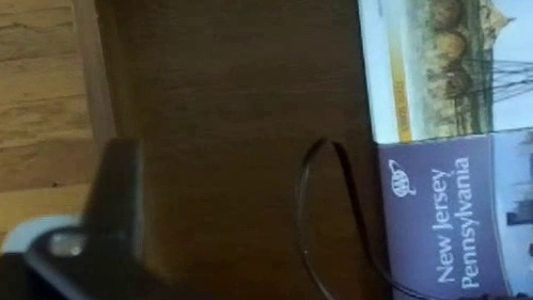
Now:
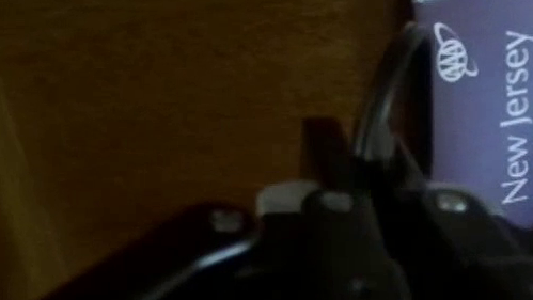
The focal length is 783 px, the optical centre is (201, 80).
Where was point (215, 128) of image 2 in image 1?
[264, 212]
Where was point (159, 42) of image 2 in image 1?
[236, 157]
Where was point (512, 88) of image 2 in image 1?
[438, 204]
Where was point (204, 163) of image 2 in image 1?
[256, 234]
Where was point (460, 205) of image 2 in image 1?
on the gripper
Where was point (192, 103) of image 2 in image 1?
[252, 195]
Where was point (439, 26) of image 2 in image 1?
[392, 162]
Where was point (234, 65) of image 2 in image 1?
[277, 175]
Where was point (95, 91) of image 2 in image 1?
[199, 181]
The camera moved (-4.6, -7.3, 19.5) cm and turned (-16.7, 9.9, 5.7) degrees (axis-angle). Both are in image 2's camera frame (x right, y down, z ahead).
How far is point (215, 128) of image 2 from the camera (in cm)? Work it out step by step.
Same point in image 1: (264, 212)
Lens distortion: small
Without the rotation = (264, 212) rotated by (16.7, -9.9, -5.7) degrees = (129, -18)
Disparity in y = -18 − 128 = -146 px
Pixels from centre = -18 − 80 = -98 px
Depth = (focal length × move down − pixels from centre × move ahead) / disparity = (783 × (-7.3) − (-98) × 19.5) / (-146) = (-5715.9 − (-1911)) / (-146) = -3804.9 / (-146) = 26.1 cm
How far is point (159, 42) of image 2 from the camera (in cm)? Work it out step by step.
Same point in image 1: (236, 157)
Lens distortion: small
Without the rotation = (236, 157) rotated by (16.7, -9.9, -5.7) degrees = (95, -71)
Disparity in y = -71 − 42 = -113 px
Pixels from centre = -71 − 80 = -151 px
Depth = (focal length × move down − pixels from centre × move ahead) / disparity = (783 × (-7.3) − (-151) × 19.5) / (-113) = (-5715.9 − (-2944.5)) / (-113) = -2771.4 / (-113) = 24.5 cm
